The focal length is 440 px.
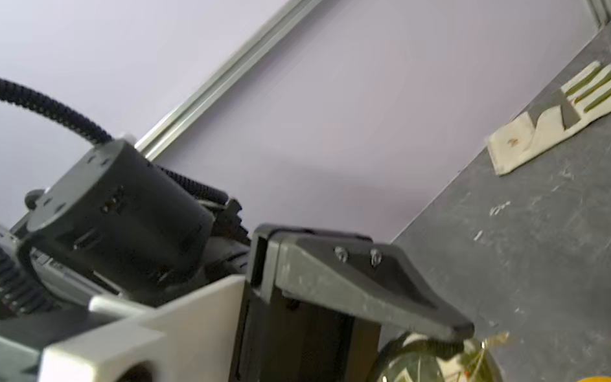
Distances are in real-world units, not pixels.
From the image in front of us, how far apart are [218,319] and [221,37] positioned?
0.606 meters

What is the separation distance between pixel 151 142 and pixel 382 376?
654 mm

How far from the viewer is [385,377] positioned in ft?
0.499

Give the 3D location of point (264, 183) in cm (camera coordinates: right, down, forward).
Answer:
(-5.8, -1.1, 79.6)

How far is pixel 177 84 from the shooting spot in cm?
74.5

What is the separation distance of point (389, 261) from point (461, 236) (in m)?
0.525

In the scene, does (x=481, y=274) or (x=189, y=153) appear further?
(x=189, y=153)

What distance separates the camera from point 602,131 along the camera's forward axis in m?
0.572

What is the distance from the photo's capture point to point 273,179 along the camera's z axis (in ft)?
2.603

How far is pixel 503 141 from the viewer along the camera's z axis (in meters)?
0.729

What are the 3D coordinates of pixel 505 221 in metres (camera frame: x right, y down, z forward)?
(0.305, 0.042, 0.614)

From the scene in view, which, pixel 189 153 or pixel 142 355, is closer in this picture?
pixel 142 355

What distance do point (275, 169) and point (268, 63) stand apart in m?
0.162

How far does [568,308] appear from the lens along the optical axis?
44.5 centimetres

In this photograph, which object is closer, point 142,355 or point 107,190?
point 142,355

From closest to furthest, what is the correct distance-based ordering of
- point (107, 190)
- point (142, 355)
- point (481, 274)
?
point (142, 355) → point (107, 190) → point (481, 274)

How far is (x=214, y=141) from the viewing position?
769 mm

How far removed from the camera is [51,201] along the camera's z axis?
23.8 centimetres

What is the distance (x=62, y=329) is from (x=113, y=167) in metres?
0.083

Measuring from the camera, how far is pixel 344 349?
0.665 feet

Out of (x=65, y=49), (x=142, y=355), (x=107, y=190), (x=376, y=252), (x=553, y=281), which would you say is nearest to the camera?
(x=142, y=355)

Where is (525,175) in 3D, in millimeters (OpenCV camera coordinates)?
(355, -25, 642)

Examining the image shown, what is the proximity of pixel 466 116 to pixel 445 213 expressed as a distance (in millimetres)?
195
